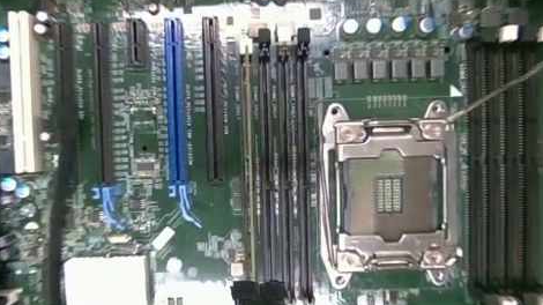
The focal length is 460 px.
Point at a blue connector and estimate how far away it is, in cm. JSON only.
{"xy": [176, 106], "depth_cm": 24.8}
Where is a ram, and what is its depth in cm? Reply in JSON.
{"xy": [246, 176], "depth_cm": 25.3}
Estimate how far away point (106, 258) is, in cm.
25.6
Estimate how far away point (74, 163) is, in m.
0.256
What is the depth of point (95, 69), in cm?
24.6
